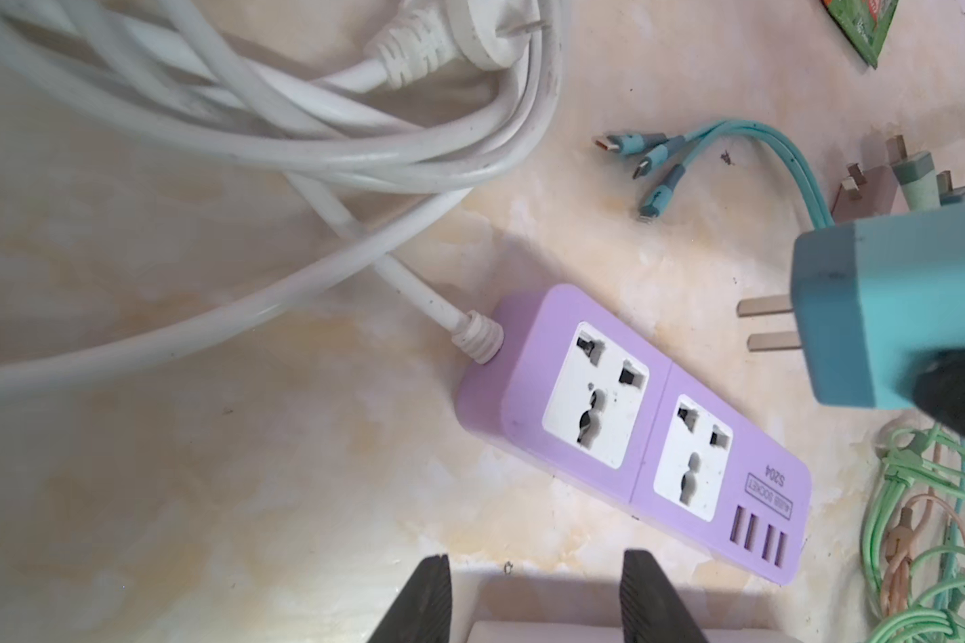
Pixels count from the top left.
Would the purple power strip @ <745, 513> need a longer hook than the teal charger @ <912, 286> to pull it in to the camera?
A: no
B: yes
B
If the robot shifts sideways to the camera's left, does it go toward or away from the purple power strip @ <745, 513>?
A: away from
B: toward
A
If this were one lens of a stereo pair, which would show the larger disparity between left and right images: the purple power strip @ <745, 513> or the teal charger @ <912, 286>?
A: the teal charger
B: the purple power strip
A
